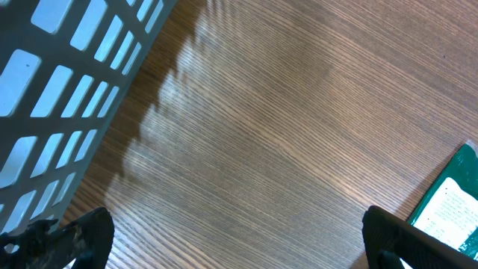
Operator: To measure how far the large green packet near (444,216) is from the gripper, holding the tape's zero end at the gripper, which way would the tape run as seen from the camera, left or right?
a) left
b) right
Robot: b
Operator: Pushing the grey basket near (77,42) from its left side in the image, would it travel toward the edge or the middle of the photo?
a) the middle
b) the edge
Robot: a
Operator: Would a sideways shift to the camera's left take the gripper toward or away from the large green packet near (444,216)?
a) toward
b) away from
Robot: b
